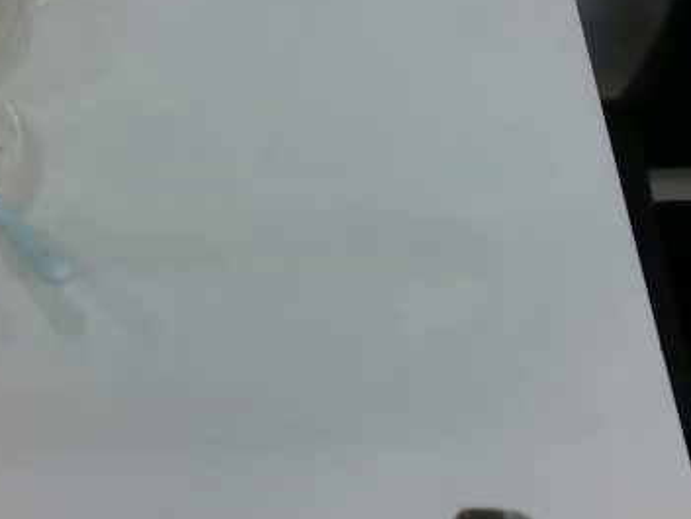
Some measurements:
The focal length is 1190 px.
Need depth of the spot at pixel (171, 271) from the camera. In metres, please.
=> 0.523
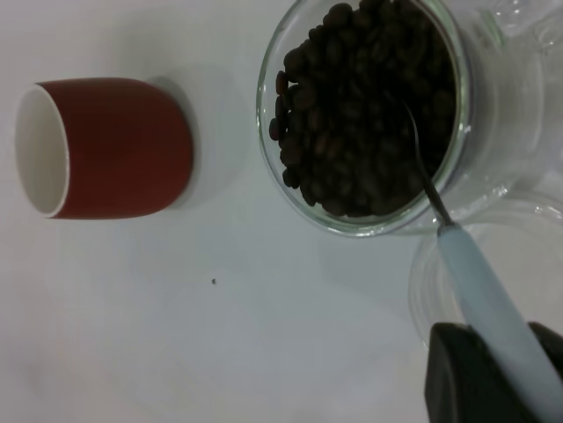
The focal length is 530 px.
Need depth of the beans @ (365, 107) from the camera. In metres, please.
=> 0.187
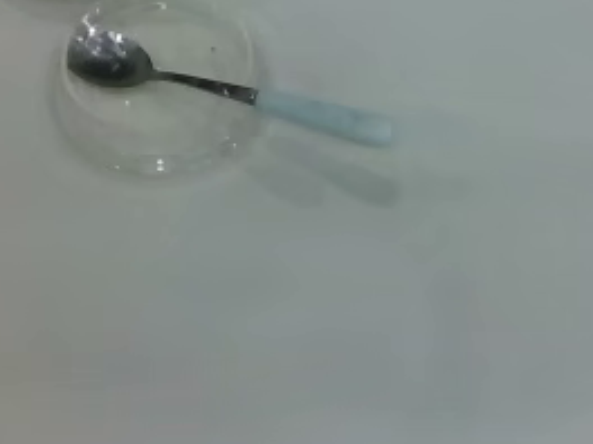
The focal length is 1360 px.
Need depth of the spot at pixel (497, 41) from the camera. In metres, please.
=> 0.567
